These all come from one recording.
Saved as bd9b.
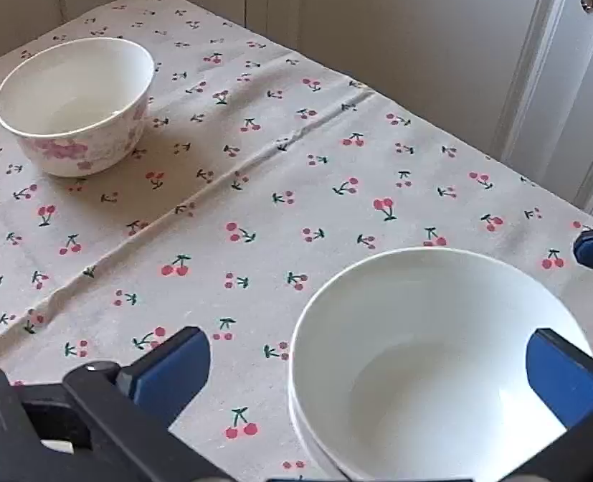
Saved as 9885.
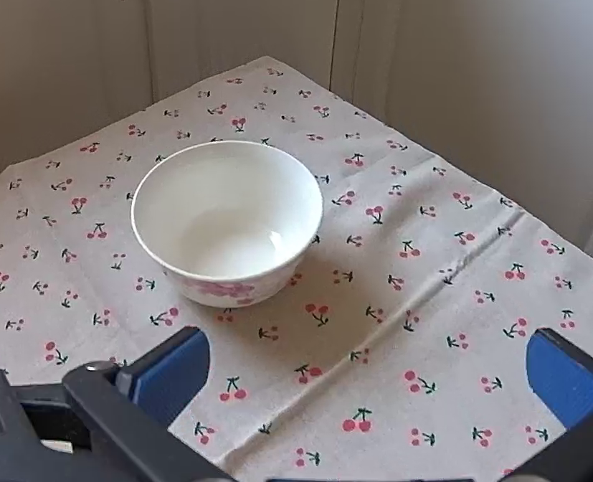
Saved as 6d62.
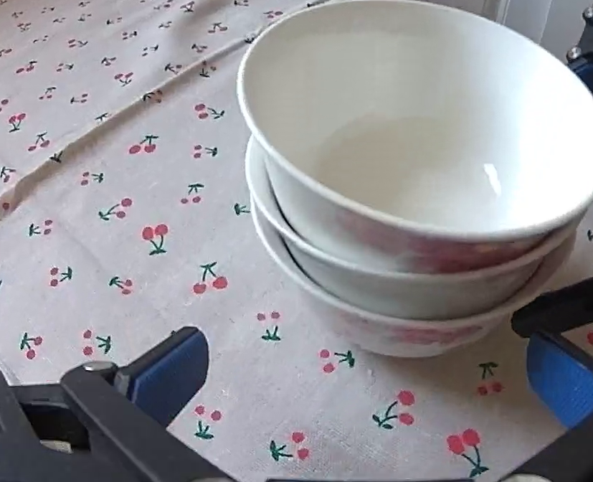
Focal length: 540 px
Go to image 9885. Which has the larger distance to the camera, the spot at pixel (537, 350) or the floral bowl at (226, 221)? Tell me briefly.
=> The floral bowl at (226, 221) is further away.
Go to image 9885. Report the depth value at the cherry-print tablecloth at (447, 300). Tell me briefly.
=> Somewhere near 31.5 centimetres.
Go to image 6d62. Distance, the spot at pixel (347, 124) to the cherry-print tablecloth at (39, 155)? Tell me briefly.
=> Roughly 18.1 centimetres.
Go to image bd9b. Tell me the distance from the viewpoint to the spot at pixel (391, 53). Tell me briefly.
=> 80.5 centimetres from the camera.
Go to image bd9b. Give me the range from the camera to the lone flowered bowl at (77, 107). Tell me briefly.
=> Maybe 35.4 centimetres.
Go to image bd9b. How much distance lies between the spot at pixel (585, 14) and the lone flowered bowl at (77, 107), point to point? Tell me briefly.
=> Roughly 57.6 centimetres in a straight line.
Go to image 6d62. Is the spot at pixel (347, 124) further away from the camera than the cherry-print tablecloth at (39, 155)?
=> no
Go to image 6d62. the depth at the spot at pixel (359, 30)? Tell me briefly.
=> Its depth is about 18.3 centimetres.
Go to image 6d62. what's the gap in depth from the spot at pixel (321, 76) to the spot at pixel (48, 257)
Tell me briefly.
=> 4.6 centimetres farther.
